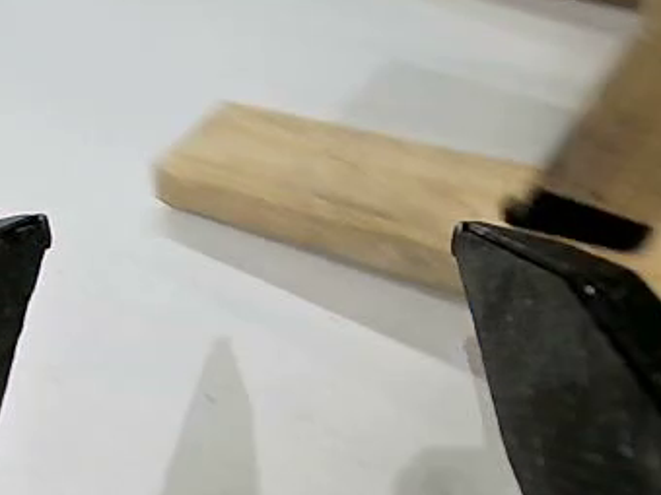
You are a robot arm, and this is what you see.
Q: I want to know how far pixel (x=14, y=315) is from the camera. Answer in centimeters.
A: The camera is 8.6cm from pixel (x=14, y=315).
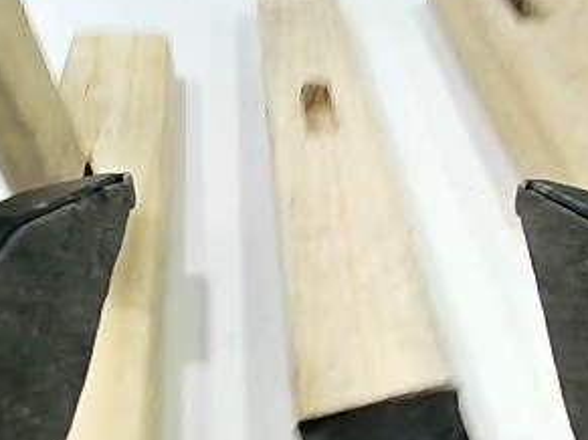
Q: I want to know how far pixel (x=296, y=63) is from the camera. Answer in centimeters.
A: The camera is 22.2cm from pixel (x=296, y=63).
